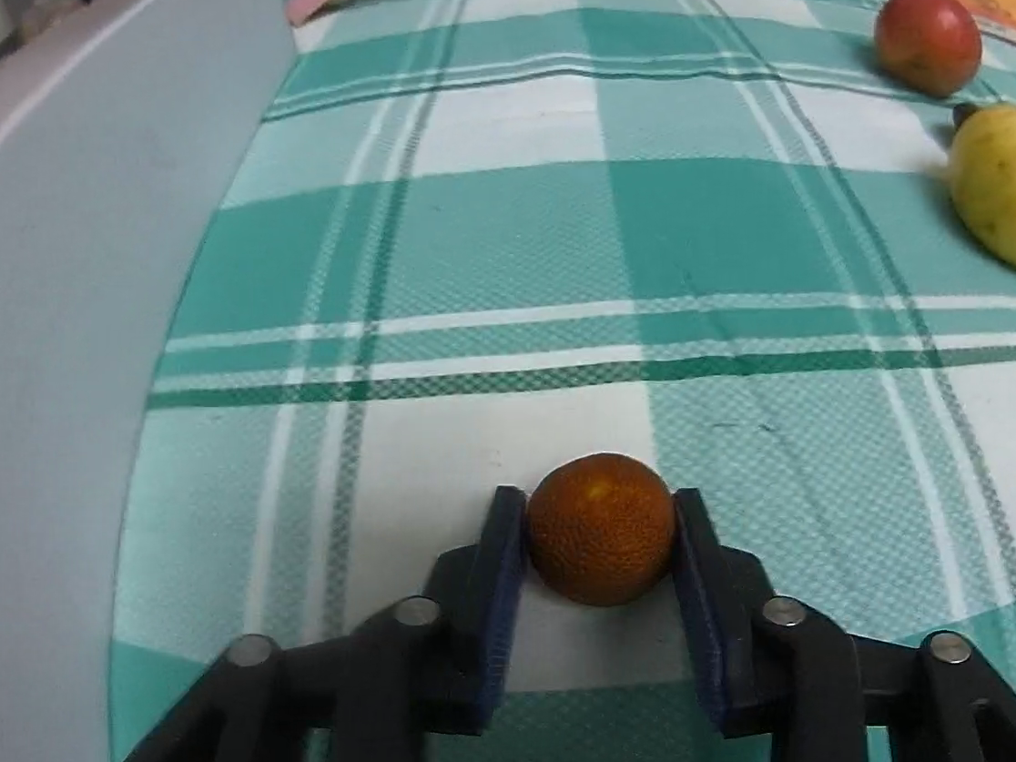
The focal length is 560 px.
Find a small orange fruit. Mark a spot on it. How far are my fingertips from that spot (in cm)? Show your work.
Where the fingertips would meet: at (589, 507), depth: about 13.1 cm
Small orange fruit: at (599, 539), depth: about 9.9 cm
Ahead = object depth - fingertip depth = 9.9 - 13.1 = -3.2 cm
Right of the fingertips: about 0.2 cm
Down from the fingertips: about -0.2 cm
Total distance = sqrt(ahead^2 + right^2 + down^2) = sqrt((-3.2)^2 + 0.2^2 + (-0.2)^2) = 3.2 cm
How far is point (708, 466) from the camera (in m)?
0.13
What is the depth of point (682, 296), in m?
0.17
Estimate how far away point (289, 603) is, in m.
0.11
